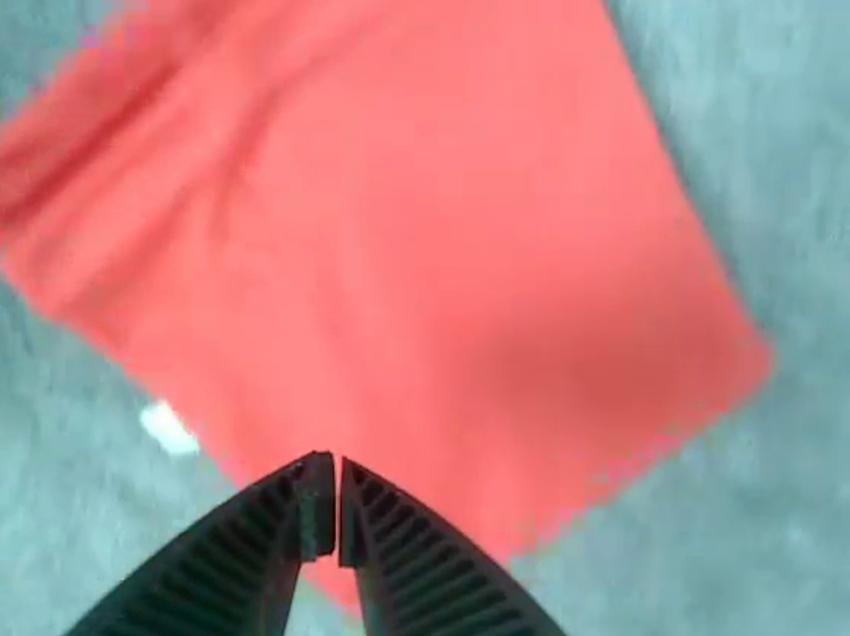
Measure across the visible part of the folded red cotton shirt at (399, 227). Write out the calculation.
True size ≈ 15.9 cm
Opposite edges: (165, 401), (626, 60)
Size in the image = √((626 − 165)² + (401 − 60)²) = 573 px
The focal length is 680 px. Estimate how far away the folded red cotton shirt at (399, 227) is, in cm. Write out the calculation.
Distance from the camera = focal length × true size / size in the image = 680 × 15.9 / 573 = 18.9 cm
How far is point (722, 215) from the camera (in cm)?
19.0
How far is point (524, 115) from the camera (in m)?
0.18
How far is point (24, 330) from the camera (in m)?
0.20
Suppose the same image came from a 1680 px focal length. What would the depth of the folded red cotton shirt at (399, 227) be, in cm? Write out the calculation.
Distance from the camera = focal length × true size / size in the image = 1680 × 15.9 / 573 = 46.6 cm
